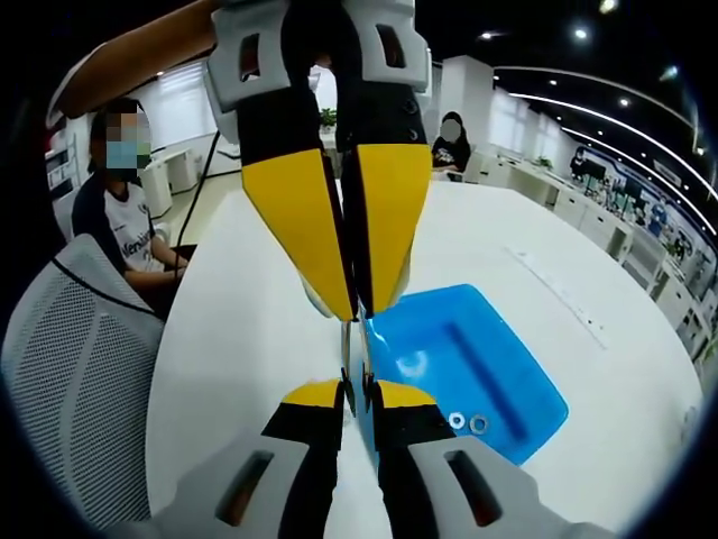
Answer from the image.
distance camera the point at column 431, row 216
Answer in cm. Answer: Roughly 49.9 centimetres
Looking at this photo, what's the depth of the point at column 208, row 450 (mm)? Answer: Roughly 117 millimetres
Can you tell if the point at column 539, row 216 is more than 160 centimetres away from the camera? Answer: No
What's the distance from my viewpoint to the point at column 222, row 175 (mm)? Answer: Roughly 3533 millimetres
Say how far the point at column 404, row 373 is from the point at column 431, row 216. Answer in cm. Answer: Roughly 39.0 centimetres
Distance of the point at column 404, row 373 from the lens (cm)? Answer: Roughly 19.7 centimetres
